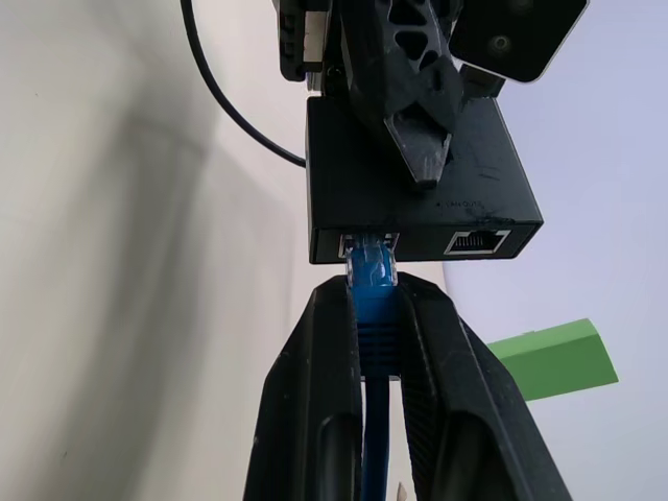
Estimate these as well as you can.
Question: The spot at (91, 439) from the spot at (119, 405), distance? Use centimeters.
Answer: approx 1.4 centimeters

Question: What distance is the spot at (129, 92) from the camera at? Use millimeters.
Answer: Estimated at 192 millimeters.

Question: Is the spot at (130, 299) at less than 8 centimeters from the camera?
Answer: no

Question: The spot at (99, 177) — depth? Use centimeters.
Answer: That's 16.3 centimeters.

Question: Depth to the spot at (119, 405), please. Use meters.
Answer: Estimated at 0.141 meters.

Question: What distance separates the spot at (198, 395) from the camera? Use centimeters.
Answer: Looks like 17.4 centimeters.

